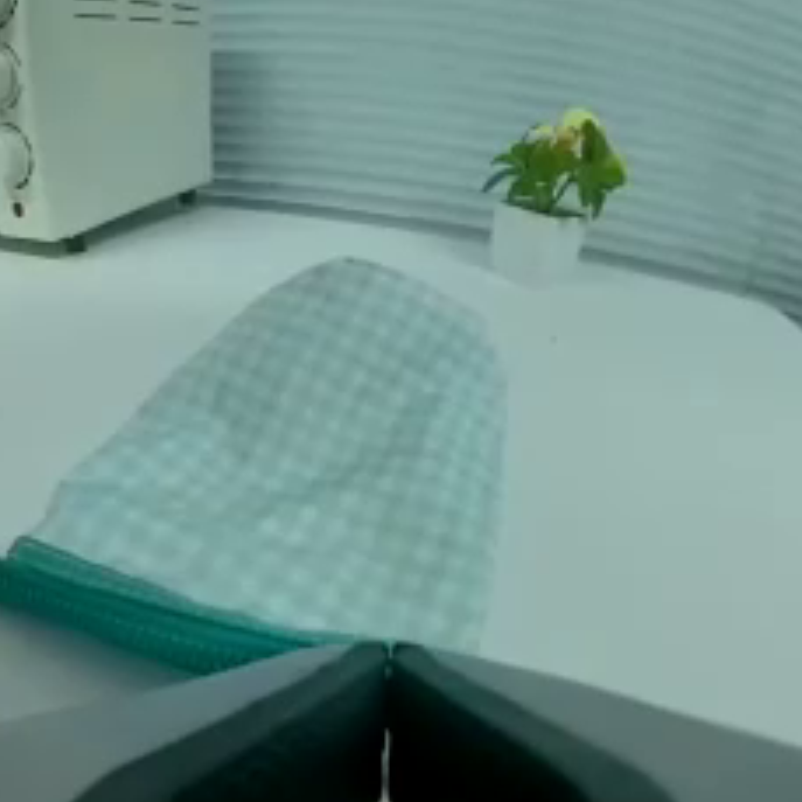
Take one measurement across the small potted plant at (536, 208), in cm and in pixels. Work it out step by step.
Real size ≈ 15.2 cm
Opposite edges: (499, 267), (595, 116)
Size in pixels = sqrt((595 - 499)^2 + (267 - 116)^2) = 179 px
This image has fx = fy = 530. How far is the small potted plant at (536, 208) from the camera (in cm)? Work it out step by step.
Distance from the camera = focal length * real size / size in pixels = 530 * 15.2 / 179 = 45.0 cm
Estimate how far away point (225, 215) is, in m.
0.57
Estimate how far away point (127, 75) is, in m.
0.40
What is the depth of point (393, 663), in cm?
10.2
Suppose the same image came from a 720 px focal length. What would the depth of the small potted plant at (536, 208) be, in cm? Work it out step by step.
Distance from the camera = focal length * real size / size in pixels = 720 * 15.2 / 179 = 61.1 cm
